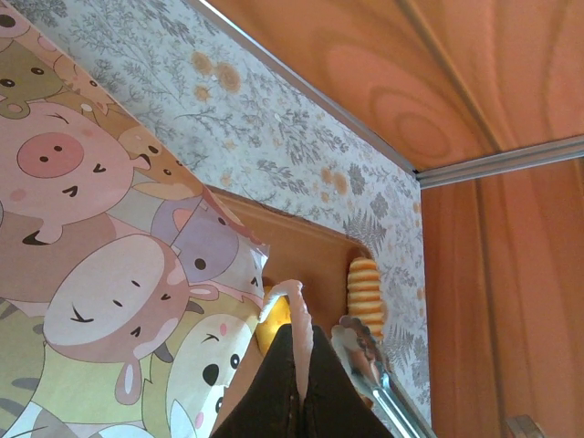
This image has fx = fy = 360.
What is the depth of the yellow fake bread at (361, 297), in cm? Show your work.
Actual span ≈ 5.3 cm
Endpoints: (348, 297), (380, 297)
Span in pixels = 380 − 348 = 32 px
Distance = focal length × actual span ÷ span in pixels = 360 × 5.3 ÷ 32 = 59.6 cm
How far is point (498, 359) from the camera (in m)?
0.734
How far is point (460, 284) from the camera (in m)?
0.821
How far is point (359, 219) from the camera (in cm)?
64.5
